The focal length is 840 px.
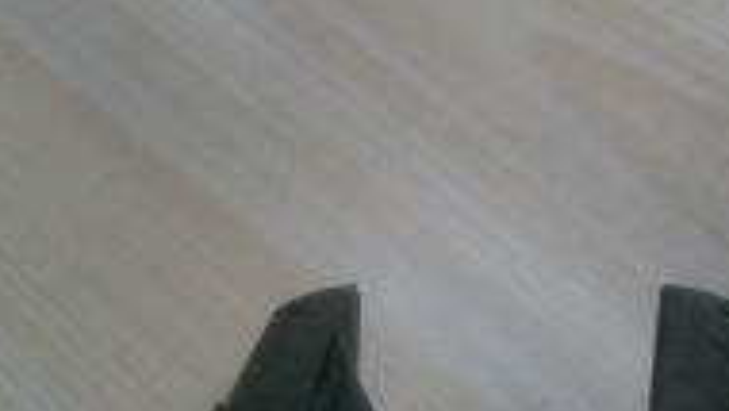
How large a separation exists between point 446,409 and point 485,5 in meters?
0.085

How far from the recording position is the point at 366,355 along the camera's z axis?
143mm

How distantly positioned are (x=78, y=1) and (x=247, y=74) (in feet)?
0.148

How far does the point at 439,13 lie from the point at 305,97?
1.30 inches

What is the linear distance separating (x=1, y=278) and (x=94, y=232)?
0.062 feet

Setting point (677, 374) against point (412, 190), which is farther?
point (412, 190)

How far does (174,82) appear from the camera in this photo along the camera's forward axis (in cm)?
17.8

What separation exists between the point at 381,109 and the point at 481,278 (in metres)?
0.041

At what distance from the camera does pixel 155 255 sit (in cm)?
15.9

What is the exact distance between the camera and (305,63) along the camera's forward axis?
0.175 metres

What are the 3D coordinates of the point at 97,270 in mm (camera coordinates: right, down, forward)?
(-49, 13, 160)

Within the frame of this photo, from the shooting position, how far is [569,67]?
0.165 meters

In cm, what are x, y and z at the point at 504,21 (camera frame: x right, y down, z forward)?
(2.9, -3.7, 17.3)

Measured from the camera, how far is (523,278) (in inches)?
5.73

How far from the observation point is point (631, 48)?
16.5 cm

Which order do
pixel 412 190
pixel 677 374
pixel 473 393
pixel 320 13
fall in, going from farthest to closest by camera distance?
pixel 320 13 > pixel 412 190 > pixel 473 393 > pixel 677 374

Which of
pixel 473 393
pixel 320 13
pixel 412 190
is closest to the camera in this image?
pixel 473 393

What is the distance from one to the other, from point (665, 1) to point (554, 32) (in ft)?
0.077

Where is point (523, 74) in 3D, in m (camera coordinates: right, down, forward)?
(0.032, -0.025, 0.166)

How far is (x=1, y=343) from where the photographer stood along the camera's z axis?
6.13 inches

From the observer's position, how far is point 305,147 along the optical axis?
0.543 feet

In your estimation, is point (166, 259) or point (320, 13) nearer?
point (166, 259)

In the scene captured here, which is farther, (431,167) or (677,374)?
(431,167)
